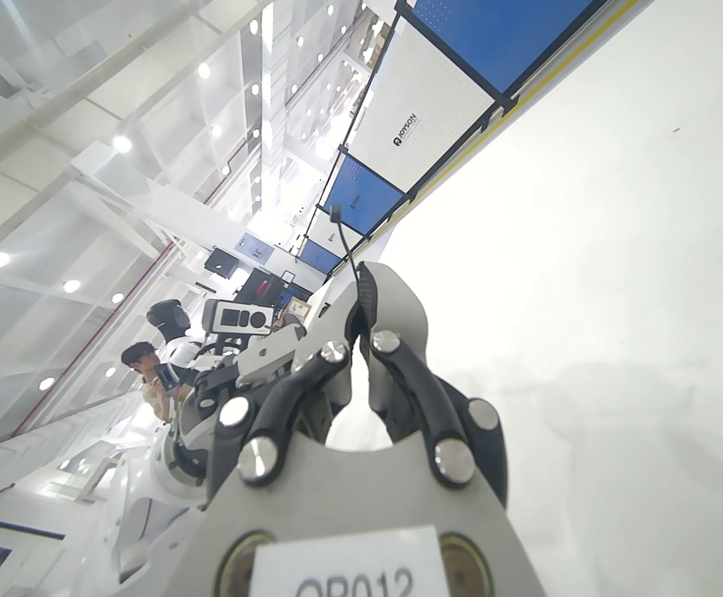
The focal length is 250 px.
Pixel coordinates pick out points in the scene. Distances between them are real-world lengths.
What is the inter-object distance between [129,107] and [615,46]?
4549 mm

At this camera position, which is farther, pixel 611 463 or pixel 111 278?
pixel 111 278

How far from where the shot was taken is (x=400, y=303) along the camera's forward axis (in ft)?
0.347

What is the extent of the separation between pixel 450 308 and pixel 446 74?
205.9 centimetres

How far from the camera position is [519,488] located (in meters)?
0.147

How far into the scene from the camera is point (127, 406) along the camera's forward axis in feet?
14.405

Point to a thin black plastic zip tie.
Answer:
(342,237)

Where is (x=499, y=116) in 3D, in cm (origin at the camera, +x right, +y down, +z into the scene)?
(87.6, -117.5, 180.5)

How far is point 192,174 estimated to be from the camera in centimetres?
419.0

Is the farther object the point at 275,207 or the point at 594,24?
the point at 275,207

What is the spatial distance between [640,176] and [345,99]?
6.513m

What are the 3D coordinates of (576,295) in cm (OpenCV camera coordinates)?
(14.0, 1.1, 17.5)

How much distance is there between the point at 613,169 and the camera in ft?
0.655

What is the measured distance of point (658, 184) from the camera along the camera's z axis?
164 millimetres

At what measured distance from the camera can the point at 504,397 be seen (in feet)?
0.610

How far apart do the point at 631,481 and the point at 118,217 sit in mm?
5106

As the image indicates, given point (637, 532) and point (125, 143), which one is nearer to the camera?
point (637, 532)

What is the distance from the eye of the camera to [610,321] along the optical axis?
0.491 ft
